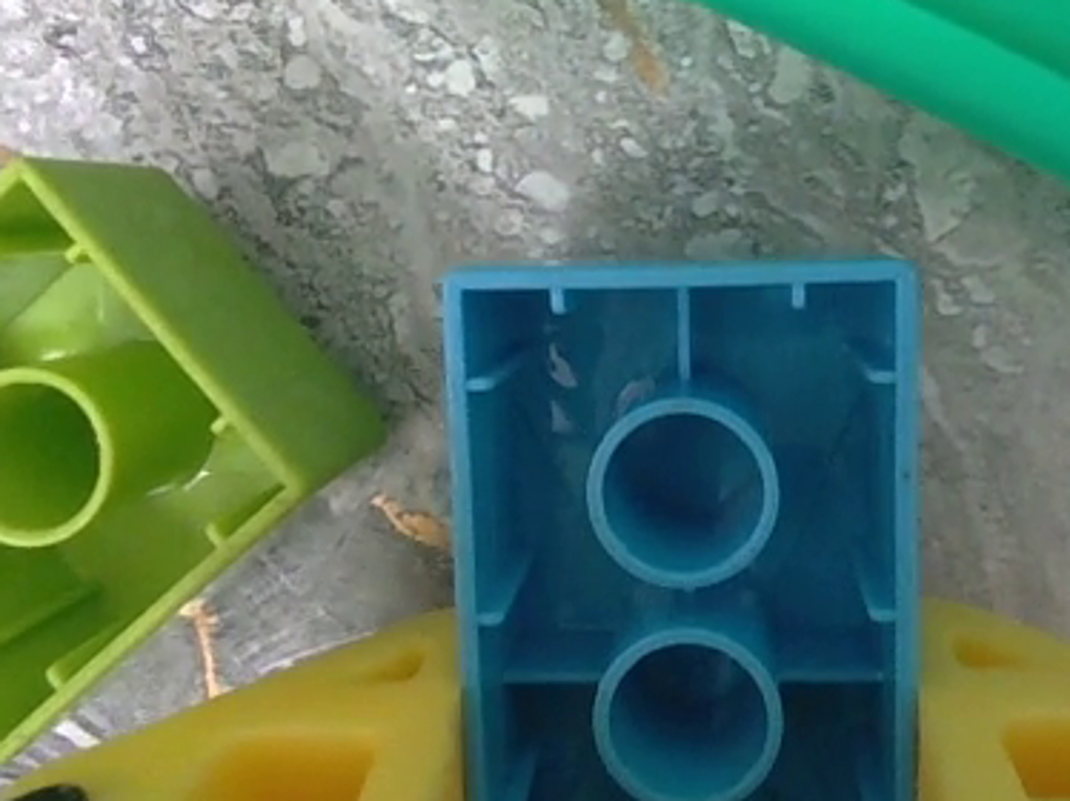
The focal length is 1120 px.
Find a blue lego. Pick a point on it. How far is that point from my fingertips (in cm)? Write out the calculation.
Where the fingertips would meet: pixel (688, 661), depth ≈ 9.3 cm
Blue lego: pixel (688, 439), depth ≈ 9.1 cm
Ahead = object depth - fingertip depth = 9.1 - 9.3 = -0.2 cm
Right of the fingertips ≈ 0.0 cm
Down from the fingertips ≈ -1.9 cm
Total distance = √(ahead² + right² + down²) = √((-0.2)² + 0.0² + (-1.9)²) = 1.9 cm
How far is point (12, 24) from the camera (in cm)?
10.3
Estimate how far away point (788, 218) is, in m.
0.099
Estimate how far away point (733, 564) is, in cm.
7.9
